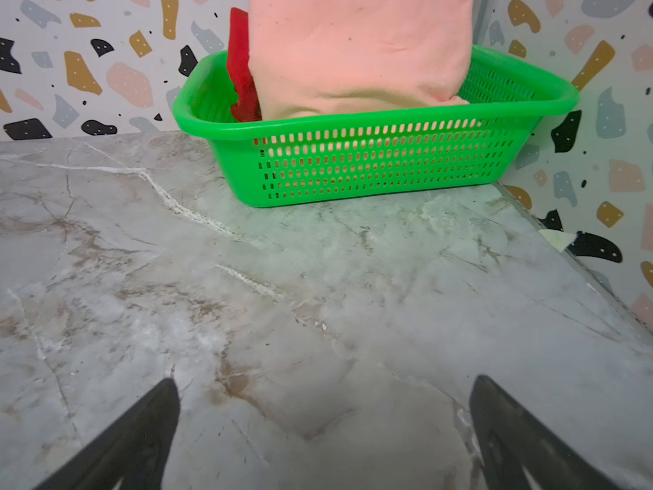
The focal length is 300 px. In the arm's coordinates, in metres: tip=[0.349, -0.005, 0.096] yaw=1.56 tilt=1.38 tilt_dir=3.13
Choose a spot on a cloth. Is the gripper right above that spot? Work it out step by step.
Cloth: pixel (362, 32)
Where the gripper would land: (323, 477)
Gap right in the picture: about 0.039 m
Gap up in the picture: about 0.273 m
Picture right, in the arm's axes = (cos(yaw), sin(yaw)) = (cos(1.56), sin(1.56)) = (0.011, 1.000)
Picture up, in the arm's axes = (-sin(yaw), cos(yaw)) = (-1.000, 0.011)
Move = gap right * picture right + gap up * picture up = 0.039 * (0.011, 1.000) + 0.273 * (-1.000, 0.011) = (-0.273, 0.042) m
Goal = tip + move = (0.349, -0.005) + (-0.273, 0.042) = (0.076, 0.037) m
Distance to move = sqrt((-0.273)^2 + 0.042^2) = 0.276 m
Lined up (within 0.02 m)? 0.276 >= 0.02, so no
